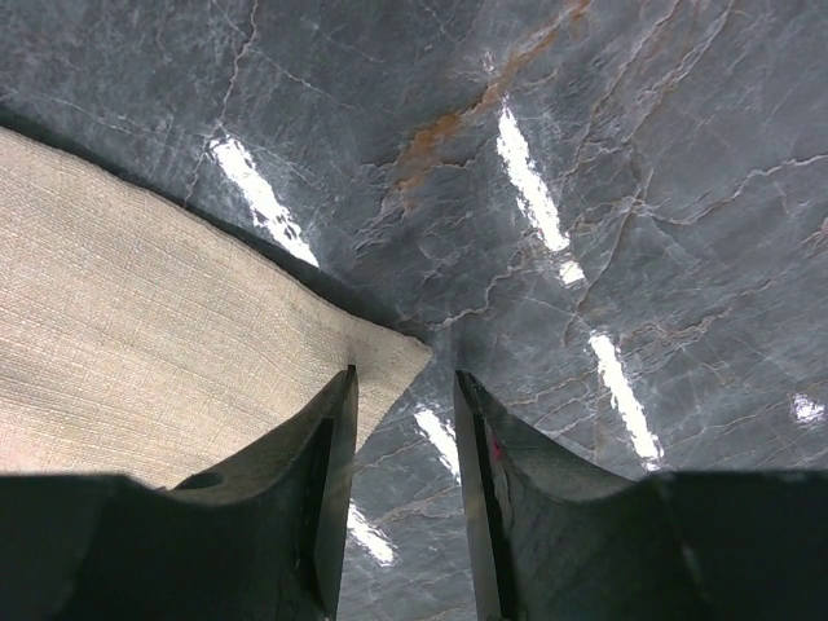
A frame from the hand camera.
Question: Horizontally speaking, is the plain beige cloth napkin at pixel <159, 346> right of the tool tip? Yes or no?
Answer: No

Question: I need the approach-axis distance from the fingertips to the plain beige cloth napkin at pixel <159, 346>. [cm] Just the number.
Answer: 0.9

